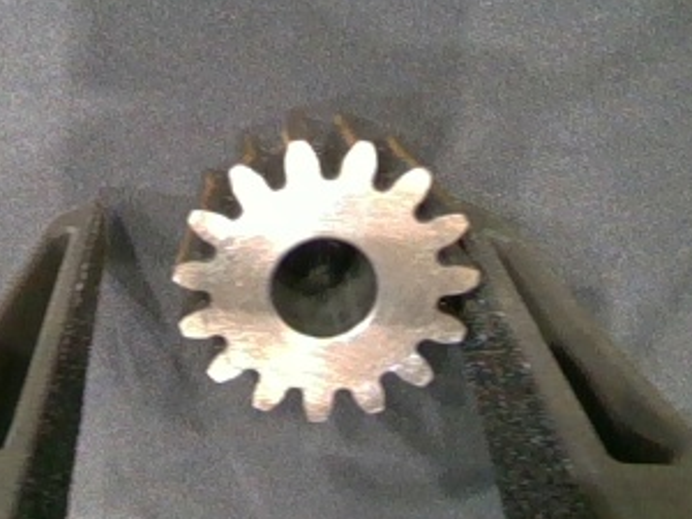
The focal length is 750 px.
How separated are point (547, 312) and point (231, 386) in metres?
0.058

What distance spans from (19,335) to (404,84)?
0.069 metres

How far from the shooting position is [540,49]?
120 mm

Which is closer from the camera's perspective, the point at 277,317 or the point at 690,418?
the point at 277,317

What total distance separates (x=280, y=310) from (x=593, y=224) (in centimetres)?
5.4

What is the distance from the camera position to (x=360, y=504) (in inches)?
5.78

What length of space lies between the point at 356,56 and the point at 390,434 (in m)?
0.068

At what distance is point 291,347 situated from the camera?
11.3cm

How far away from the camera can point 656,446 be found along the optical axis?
0.087m

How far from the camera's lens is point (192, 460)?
0.140 metres

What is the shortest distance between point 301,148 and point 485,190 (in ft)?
0.119

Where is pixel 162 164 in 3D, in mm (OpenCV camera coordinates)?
(-30, -15, 119)

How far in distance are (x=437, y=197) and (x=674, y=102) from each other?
0.132ft

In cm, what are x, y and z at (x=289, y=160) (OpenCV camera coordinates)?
(-0.8, -1.4, 10.4)

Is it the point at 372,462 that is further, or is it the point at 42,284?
the point at 372,462

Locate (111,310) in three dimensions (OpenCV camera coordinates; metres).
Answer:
(-0.041, 0.009, 0.127)

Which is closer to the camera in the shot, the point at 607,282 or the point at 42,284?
the point at 42,284

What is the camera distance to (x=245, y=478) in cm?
14.2

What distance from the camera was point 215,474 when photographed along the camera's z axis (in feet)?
0.464

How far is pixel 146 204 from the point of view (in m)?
0.121

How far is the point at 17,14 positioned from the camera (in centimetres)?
10.9
